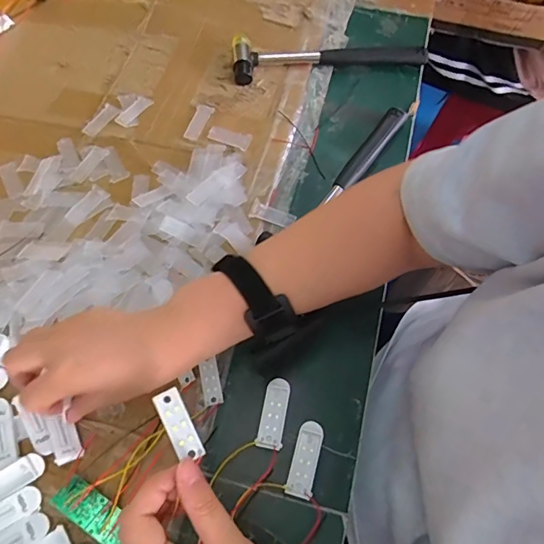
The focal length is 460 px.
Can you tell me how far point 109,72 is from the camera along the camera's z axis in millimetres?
572

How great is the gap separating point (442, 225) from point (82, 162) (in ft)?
1.283

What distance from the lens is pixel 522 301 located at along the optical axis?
0.245 meters

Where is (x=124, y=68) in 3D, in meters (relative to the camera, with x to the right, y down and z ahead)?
(-0.185, -0.254, 0.574)

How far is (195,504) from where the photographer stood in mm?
267

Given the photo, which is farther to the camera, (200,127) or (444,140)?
(444,140)

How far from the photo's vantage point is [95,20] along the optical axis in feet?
2.016

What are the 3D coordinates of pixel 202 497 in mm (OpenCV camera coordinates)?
(-41, 134, 271)

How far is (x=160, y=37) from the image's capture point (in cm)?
58.6

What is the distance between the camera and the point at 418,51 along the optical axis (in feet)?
1.833

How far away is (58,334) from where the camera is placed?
33.7cm

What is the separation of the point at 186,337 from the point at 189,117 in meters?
0.302

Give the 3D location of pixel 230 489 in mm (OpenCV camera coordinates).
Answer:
(-33, 176, 371)

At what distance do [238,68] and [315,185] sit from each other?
179mm

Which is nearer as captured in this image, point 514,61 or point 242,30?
point 242,30

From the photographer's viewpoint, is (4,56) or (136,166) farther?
(4,56)

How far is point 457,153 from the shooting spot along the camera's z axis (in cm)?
32.3

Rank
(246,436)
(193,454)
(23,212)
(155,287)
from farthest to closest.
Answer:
1. (23,212)
2. (155,287)
3. (246,436)
4. (193,454)

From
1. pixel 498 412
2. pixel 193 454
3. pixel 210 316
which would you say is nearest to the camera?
pixel 498 412

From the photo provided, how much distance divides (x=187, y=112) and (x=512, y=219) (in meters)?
0.394

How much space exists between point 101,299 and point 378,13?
20.32 inches

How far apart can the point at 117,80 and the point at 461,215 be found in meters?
0.462

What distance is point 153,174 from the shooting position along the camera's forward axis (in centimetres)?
49.8
